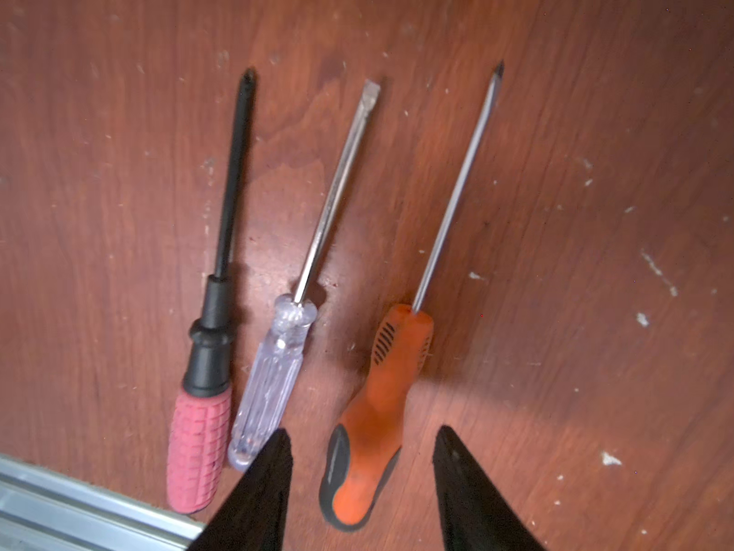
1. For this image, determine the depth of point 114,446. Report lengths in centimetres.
Approximately 15.1 centimetres
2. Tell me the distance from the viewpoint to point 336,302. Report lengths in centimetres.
Approximately 11.6 centimetres
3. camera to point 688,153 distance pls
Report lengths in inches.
Approximately 3.5 inches
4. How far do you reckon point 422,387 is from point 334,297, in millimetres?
Approximately 48 millimetres
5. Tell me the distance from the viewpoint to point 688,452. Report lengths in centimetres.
Approximately 11.7 centimetres
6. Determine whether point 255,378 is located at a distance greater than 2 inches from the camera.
Yep
